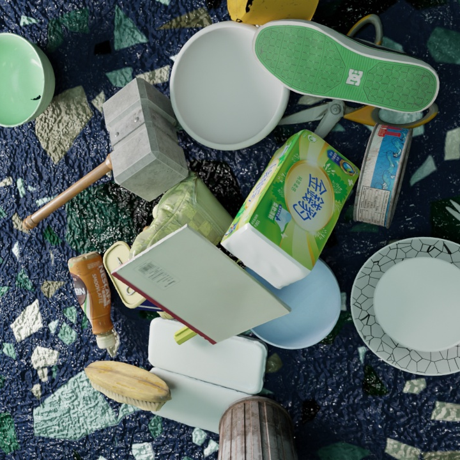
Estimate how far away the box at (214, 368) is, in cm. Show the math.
Opposite edges: (148, 358), (263, 386)
Physical span ≈ 19.8 cm
Span in the image = √((263 − 148)² + (386 − 358)²) = 118 px
Focal length ≈ 590 px
Distance from the camera = focal length × physical span ÷ span in the image = 590 × 19.8 ÷ 118 = 99.0 cm
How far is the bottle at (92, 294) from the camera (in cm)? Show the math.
Opposite edges: (83, 254), (108, 348)
Physical span ≈ 17.1 cm
Span in the image = √((108 − 83)² + (348 − 254)²) = 97 px
Distance from the camera = focal length × physical span ÷ span in the image = 590 × 17.1 ÷ 97 = 104.0 cm
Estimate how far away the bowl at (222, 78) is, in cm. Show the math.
Opposite edges: (229, 21), (229, 150)
Physical span ≈ 18.7 cm
Span in the image = 150 − 21 = 129 px
Distance from the camera = focal length × physical span ÷ span in the image = 590 × 18.7 ÷ 129 = 85.5 cm
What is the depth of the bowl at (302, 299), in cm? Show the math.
Opposite edges: (248, 272), (333, 273)
Physical span ≈ 12.4 cm
Span in the image = √((333 − 248)² + (273 − 272)²) = 85 px
Distance from the camera = focal length × physical span ÷ span in the image = 590 × 12.4 ÷ 85 = 86.1 cm
